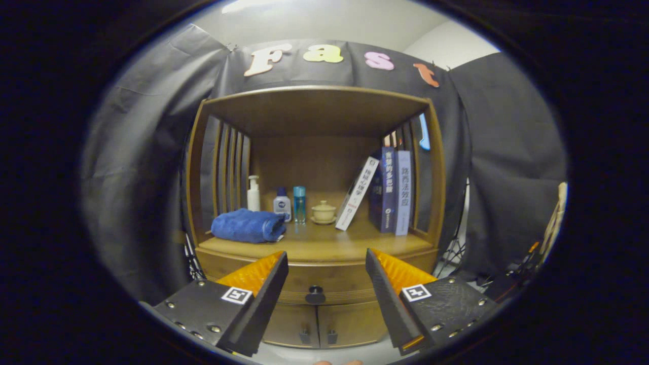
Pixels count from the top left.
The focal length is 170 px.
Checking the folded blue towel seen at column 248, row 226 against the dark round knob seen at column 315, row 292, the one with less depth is the dark round knob.
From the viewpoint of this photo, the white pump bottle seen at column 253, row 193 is 536 millimeters away.
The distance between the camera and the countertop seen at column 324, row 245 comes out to 361 millimeters.
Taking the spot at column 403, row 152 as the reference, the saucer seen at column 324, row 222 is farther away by 129 millimeters.
